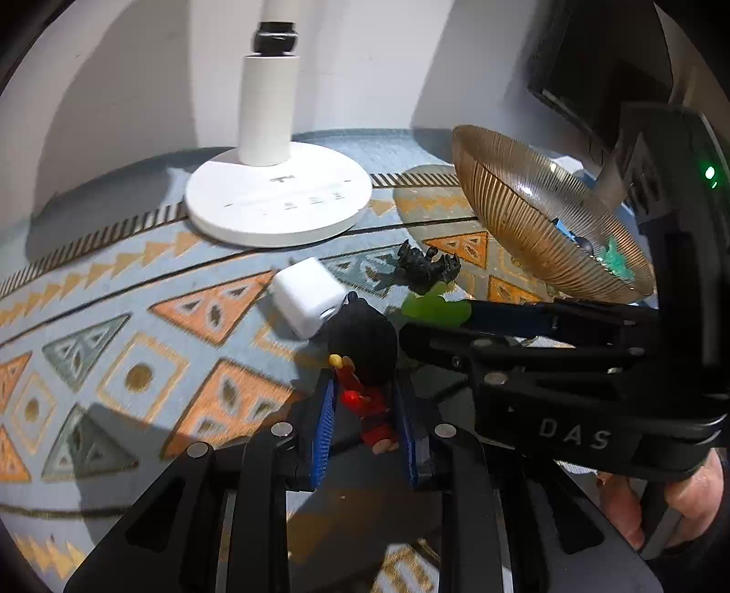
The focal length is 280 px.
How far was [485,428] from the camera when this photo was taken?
0.228ft

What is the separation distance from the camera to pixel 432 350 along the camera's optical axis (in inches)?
4.59

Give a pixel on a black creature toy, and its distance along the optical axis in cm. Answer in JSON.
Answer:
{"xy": [426, 269], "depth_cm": 17.0}

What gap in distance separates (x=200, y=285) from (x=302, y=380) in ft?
0.28

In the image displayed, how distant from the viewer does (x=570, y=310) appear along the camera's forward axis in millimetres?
116

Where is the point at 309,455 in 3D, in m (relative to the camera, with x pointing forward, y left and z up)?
(0.070, 0.015, -0.043)

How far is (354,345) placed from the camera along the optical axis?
119 millimetres

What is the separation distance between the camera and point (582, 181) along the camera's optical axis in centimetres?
40.8

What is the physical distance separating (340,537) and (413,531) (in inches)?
1.30

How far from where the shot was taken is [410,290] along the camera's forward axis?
180mm

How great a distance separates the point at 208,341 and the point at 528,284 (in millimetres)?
245

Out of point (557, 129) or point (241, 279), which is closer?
point (241, 279)

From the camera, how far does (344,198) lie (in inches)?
7.94

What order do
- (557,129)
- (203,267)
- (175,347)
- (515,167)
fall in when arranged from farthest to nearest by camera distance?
(557,129), (515,167), (203,267), (175,347)

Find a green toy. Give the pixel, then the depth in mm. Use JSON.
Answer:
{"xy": [434, 308], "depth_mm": 145}

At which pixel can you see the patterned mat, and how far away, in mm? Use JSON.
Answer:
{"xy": [136, 319], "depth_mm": 125}

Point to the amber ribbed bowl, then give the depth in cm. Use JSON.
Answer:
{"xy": [542, 227], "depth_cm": 15.0}

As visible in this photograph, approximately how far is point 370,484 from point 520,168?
0.41 meters

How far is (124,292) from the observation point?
13.2cm

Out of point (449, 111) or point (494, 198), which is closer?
point (494, 198)

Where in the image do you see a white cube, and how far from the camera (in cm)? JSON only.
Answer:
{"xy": [308, 297], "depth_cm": 12.8}

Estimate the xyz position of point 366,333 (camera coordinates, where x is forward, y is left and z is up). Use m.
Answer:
(0.120, -0.002, -0.012)
